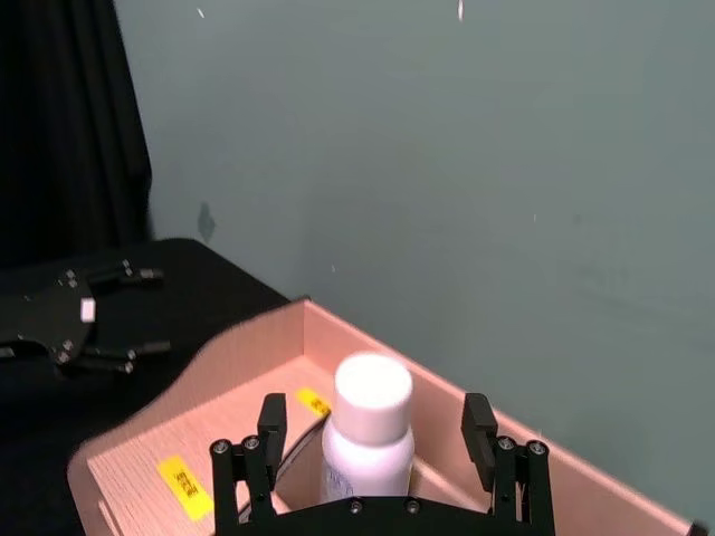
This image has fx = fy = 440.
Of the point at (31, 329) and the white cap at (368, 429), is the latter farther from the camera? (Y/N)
N
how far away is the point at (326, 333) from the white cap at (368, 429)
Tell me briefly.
The distance from the white cap at (368, 429) to the point at (326, 333) is 166 mm.
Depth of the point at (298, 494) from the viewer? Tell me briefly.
In this image, the depth of the point at (298, 494) is roughly 247 mm.
